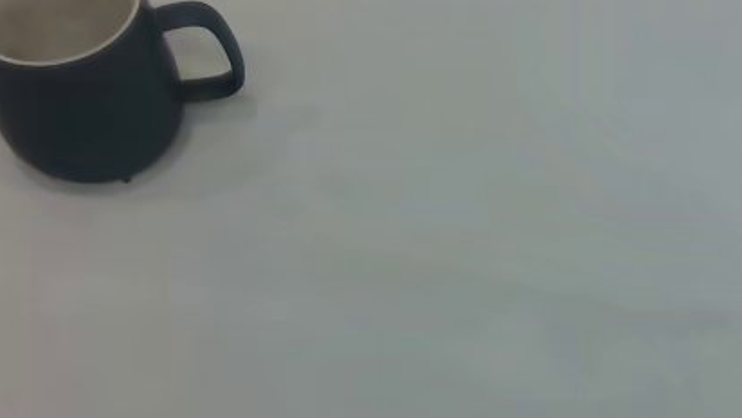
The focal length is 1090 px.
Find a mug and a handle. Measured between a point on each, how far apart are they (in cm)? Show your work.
Mug: pixel (87, 94), depth ≈ 51.1 cm
Handle: pixel (186, 13), depth ≈ 53.6 cm
Gap across the image ≈ 5.9 cm
Depth gap = 53.6 - 51.1 = 2.5 cm
Straight-line distance = √(gap across the image² + depth gap²) = √(5.9² + 2.5²) = 6.4 cm
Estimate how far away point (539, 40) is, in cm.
62.8
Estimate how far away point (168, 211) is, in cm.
55.7
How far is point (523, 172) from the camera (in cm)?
57.9
